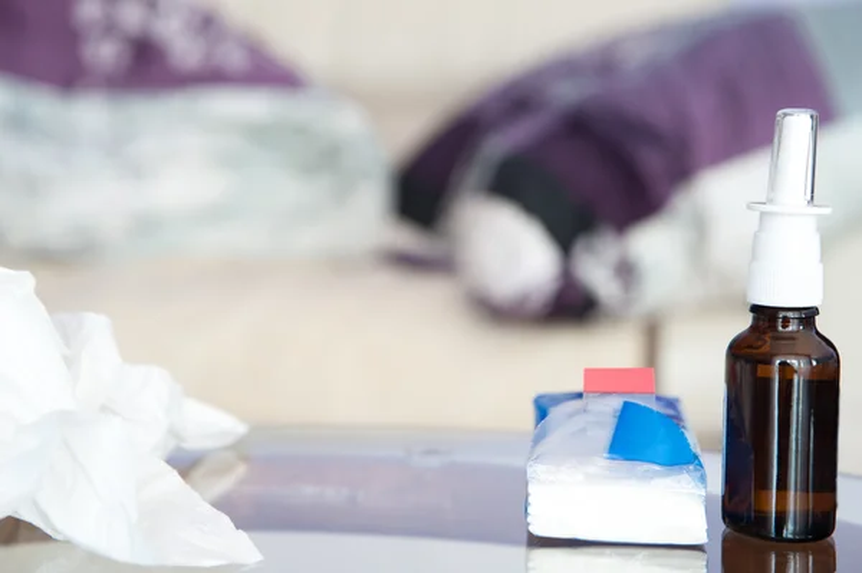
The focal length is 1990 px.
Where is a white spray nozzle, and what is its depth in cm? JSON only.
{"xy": [789, 220], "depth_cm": 53.4}
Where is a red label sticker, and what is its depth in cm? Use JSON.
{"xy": [619, 381], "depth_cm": 57.6}
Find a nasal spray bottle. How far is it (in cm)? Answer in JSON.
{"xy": [782, 364], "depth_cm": 52.8}
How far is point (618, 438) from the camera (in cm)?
54.1
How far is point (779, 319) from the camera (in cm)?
53.2
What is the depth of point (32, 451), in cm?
52.5
